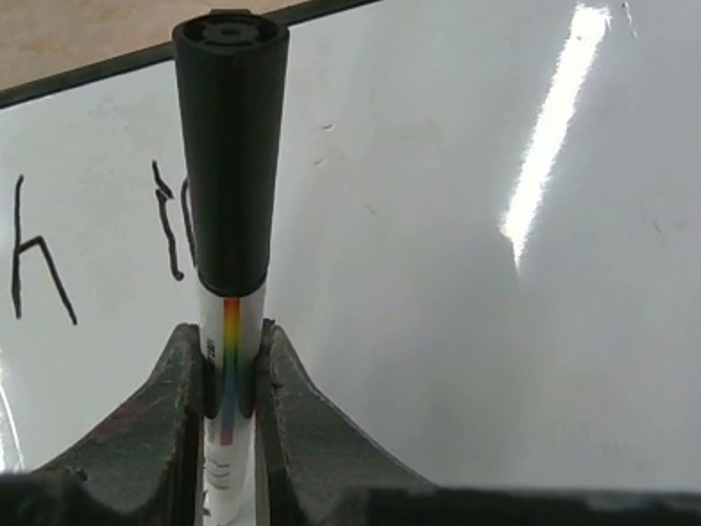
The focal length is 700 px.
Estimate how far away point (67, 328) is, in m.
0.224
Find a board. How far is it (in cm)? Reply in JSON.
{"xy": [548, 238], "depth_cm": 18.8}
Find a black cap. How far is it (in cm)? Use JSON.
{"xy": [229, 50], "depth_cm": 7.6}
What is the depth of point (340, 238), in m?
0.202
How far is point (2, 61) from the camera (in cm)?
59.9
